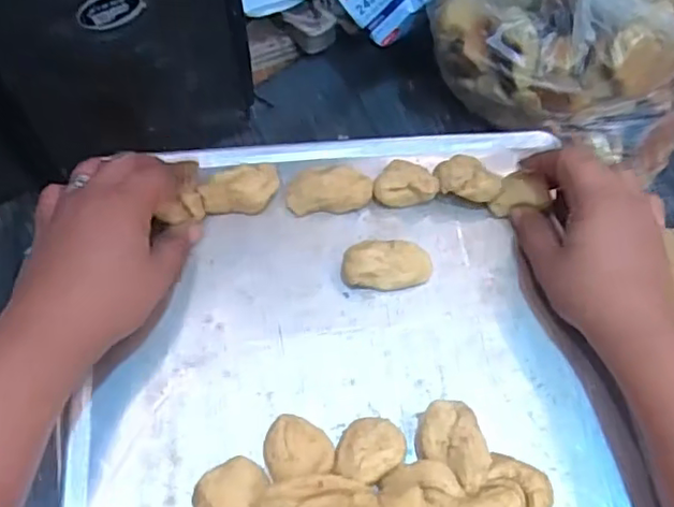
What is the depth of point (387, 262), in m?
0.394
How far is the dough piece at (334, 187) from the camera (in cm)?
42.8
